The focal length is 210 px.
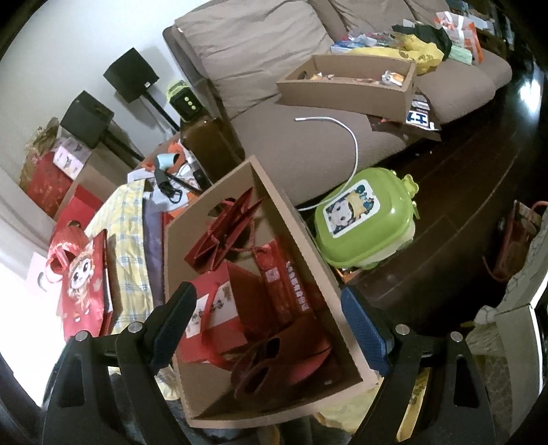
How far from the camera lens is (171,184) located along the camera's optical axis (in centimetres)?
65.1

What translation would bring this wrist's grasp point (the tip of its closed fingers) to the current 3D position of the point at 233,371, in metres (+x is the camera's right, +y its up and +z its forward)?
(-0.039, -0.118, 0.056)

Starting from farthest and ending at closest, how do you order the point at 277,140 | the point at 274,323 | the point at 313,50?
the point at 313,50, the point at 277,140, the point at 274,323

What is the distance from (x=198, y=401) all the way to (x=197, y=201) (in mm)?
354

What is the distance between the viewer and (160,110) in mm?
794

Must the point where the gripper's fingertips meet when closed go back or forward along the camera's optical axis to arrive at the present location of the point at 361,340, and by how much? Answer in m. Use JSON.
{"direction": "back", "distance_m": 0.049}

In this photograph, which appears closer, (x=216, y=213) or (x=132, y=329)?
(x=132, y=329)

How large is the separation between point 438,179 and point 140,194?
40.41 inches

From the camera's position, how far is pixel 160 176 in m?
0.656

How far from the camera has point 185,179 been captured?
0.637m

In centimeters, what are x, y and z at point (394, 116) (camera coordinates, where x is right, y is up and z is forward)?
(29.8, 26.4, 38.6)

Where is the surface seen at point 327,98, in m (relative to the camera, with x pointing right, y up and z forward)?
(0.154, 0.338, 0.464)

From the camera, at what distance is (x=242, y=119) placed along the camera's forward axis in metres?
0.647

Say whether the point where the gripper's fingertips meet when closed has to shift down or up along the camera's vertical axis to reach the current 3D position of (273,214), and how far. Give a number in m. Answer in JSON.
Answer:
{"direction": "up", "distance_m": 0.062}

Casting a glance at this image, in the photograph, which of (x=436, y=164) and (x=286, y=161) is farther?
(x=436, y=164)

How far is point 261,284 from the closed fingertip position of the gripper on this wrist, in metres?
0.208

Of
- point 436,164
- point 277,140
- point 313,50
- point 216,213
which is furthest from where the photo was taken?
point 436,164

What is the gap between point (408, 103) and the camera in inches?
14.03

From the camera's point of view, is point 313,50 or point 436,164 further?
point 436,164

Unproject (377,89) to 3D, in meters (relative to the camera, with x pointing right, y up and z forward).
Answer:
(0.242, 0.306, 0.351)

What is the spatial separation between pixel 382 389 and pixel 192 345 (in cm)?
27.3

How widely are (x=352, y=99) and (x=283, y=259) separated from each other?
1.373 feet

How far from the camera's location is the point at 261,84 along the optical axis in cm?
62.0

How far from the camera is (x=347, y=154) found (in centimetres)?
44.7

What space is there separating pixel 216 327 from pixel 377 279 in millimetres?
574

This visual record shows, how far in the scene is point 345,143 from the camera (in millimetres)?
443

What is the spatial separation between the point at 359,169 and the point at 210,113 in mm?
372
